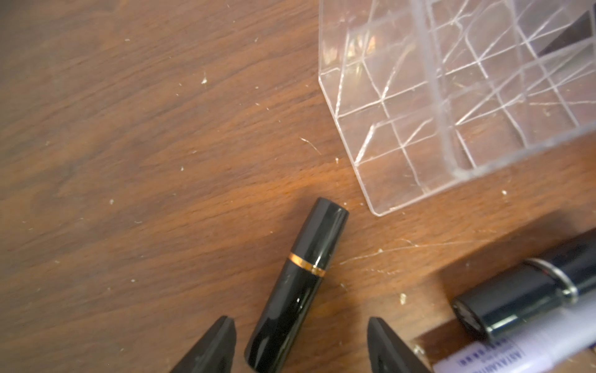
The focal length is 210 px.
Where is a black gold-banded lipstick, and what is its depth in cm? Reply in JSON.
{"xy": [307, 262], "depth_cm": 10.2}
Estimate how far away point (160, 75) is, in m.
0.145
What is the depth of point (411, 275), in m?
0.110
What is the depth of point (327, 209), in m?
0.107
